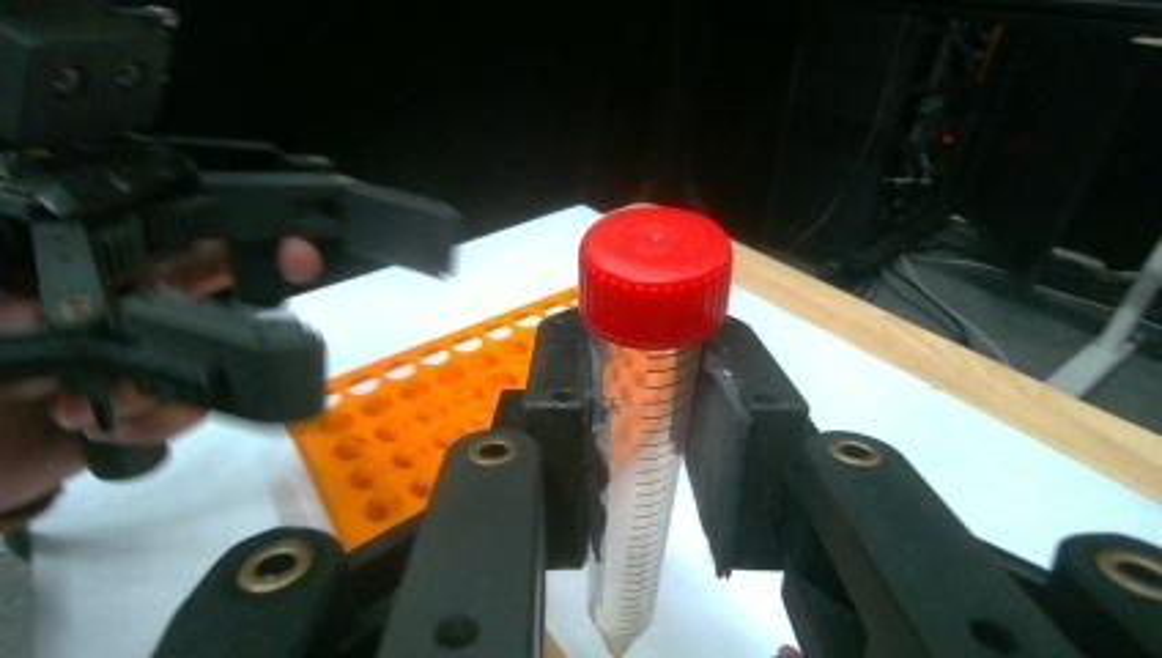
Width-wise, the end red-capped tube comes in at 2.0 centimeters.
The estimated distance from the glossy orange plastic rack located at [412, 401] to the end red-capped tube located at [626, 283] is 28.1 centimeters.
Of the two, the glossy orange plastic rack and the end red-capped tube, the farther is the glossy orange plastic rack.
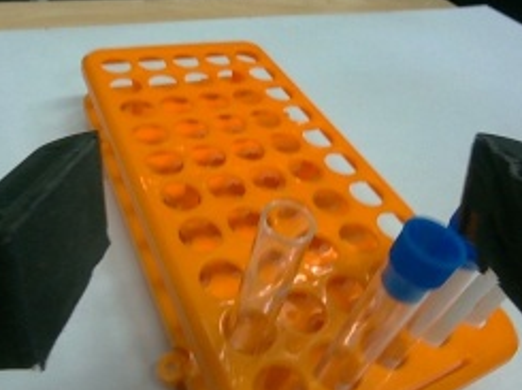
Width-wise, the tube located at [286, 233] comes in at 1.3 centimeters.
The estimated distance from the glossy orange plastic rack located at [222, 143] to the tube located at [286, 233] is 11.2 centimeters.
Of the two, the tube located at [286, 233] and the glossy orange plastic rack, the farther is the glossy orange plastic rack.
